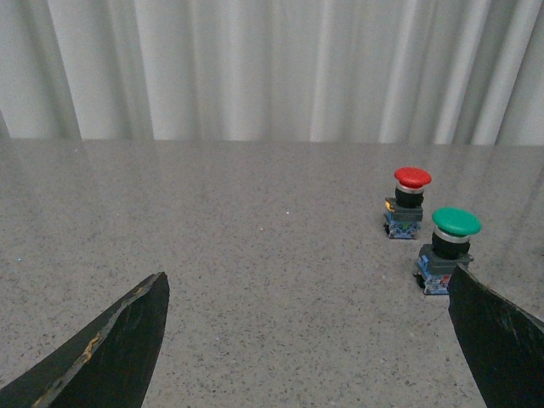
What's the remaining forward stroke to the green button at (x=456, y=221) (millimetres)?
roughly 160 mm

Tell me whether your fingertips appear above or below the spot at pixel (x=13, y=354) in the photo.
above

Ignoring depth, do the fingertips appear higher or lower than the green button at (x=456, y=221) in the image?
lower

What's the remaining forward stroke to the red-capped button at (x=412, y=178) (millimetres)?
roughly 245 mm

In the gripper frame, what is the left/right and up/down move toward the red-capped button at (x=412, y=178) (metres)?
0.139 m right, 0.080 m down

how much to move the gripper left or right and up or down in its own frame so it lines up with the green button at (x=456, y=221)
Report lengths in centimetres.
14.5 cm right, 8.0 cm down

